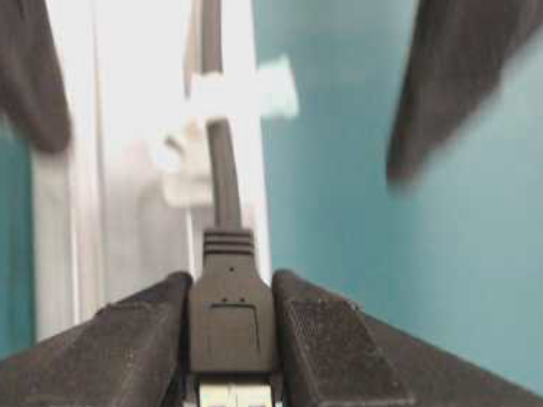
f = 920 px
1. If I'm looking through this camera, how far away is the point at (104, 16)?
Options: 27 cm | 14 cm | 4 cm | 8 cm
27 cm
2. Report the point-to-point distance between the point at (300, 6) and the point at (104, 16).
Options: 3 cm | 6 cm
6 cm
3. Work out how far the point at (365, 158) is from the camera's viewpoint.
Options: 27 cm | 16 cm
27 cm
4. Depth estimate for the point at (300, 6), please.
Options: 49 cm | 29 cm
29 cm
